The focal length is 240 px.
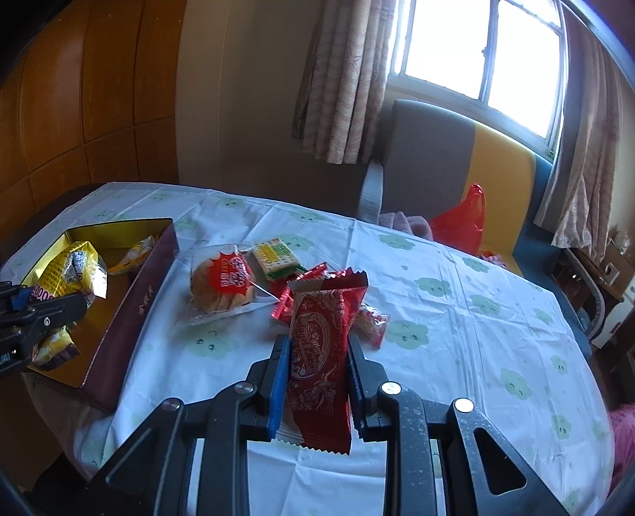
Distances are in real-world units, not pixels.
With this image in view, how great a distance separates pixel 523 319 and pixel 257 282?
18.21 inches

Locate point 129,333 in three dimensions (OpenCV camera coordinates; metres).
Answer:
(-0.193, 0.058, 0.194)

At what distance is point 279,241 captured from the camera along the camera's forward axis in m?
0.36

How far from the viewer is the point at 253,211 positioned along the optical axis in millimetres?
453

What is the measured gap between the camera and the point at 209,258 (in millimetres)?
255

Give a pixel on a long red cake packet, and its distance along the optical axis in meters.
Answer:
(317,357), 0.107 meters

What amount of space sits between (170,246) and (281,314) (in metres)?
0.20

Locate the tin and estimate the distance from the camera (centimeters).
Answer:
(131, 301), 19.9 centimeters

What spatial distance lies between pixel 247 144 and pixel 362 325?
145.7 centimetres

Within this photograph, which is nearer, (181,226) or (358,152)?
(181,226)

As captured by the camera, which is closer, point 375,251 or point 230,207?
point 375,251

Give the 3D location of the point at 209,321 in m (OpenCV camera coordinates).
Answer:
(-0.119, 0.050, 0.252)

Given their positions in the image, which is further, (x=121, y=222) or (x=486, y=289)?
(x=486, y=289)

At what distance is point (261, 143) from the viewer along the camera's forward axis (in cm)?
129.9

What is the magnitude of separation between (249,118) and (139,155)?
2.555 feet

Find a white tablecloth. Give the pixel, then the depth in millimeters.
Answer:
(456, 337), 281 millimeters

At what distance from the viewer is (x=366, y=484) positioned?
0.14m

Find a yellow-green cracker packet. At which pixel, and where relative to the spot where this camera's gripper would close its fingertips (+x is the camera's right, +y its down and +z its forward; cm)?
[275, 254], offset (-5.5, -6.7, 19.4)

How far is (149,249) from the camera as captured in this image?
0.28m

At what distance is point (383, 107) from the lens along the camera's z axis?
0.92 metres

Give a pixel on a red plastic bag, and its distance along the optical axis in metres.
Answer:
(464,222), 0.611 metres

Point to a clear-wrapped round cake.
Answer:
(222, 286)

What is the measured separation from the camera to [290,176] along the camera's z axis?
138.1 centimetres
